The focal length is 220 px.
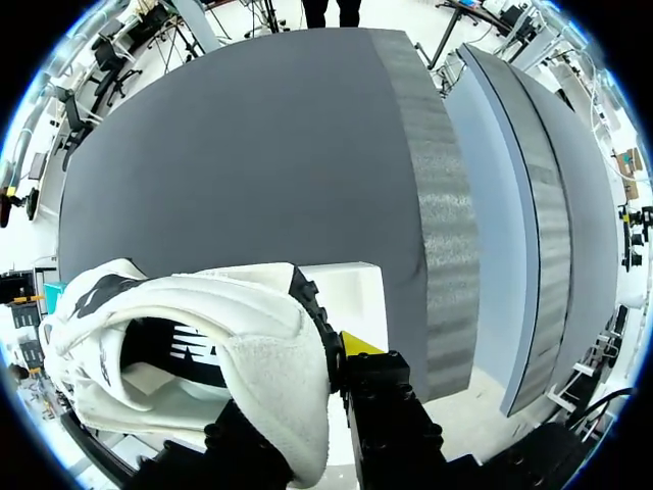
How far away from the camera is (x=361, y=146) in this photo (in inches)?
13.94

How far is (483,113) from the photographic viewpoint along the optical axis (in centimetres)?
35.4

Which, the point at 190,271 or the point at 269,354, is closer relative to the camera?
the point at 269,354

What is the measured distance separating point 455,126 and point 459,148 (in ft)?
0.198

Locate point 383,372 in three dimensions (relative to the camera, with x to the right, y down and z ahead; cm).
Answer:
(2.3, 4.9, 7.4)

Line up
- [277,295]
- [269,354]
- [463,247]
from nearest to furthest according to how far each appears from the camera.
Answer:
1. [269,354]
2. [277,295]
3. [463,247]

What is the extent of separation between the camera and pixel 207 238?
0.360m

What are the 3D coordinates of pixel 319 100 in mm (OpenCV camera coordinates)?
(-9, -303, 360)

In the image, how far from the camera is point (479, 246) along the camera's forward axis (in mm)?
345

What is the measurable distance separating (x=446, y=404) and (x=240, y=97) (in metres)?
0.837

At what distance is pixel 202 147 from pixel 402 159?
1.329 feet

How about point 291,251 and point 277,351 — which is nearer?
point 277,351

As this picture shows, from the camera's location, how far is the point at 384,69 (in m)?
0.358

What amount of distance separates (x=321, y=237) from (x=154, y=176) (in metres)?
0.429

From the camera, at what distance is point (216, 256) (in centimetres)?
35.9

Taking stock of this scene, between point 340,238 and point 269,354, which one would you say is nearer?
point 269,354

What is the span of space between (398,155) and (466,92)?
344mm

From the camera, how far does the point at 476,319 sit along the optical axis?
0.342 m

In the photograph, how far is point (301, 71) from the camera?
1.196 feet

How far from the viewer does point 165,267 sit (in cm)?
36.3

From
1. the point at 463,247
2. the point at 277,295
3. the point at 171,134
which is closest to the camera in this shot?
the point at 277,295

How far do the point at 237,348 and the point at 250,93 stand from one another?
50.9 cm

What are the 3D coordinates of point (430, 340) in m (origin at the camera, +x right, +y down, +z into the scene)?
(0.197, 0.168, 0.343)
